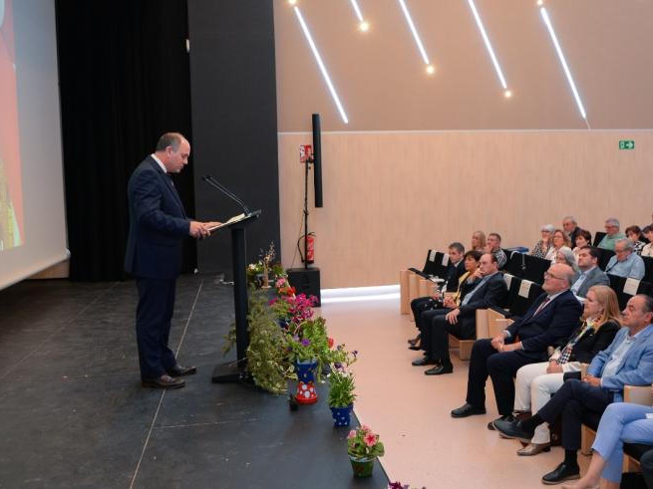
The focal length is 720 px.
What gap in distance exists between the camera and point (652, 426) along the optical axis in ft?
10.8

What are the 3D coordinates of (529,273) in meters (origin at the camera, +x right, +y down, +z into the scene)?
(2.09, 0.30, 7.28)

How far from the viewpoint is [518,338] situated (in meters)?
4.95

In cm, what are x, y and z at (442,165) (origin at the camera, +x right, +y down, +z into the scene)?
(163, -111, 1006)

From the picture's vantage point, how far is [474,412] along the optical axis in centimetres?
489

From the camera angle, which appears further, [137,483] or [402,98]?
[402,98]

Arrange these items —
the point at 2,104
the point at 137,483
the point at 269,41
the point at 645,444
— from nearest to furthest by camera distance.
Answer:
the point at 137,483 → the point at 645,444 → the point at 2,104 → the point at 269,41

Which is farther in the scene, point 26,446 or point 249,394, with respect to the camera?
point 249,394

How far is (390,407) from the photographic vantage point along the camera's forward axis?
16.9ft

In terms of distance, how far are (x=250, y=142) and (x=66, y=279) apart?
2.72 meters

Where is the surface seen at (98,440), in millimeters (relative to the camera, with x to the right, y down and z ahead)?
(-973, 841, 3160)

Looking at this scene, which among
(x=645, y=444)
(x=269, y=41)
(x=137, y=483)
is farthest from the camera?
(x=269, y=41)

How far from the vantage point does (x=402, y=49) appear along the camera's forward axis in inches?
391

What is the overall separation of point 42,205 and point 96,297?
1032mm

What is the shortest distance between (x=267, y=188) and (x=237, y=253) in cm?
541

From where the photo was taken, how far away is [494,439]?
442cm

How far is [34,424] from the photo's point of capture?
3.39 m

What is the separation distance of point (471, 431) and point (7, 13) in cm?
503

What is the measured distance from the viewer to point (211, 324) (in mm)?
5460

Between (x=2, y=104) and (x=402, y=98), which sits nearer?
(x=2, y=104)

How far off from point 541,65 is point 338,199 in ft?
11.8

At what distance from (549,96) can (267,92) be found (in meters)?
4.20

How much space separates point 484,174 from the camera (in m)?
10.2
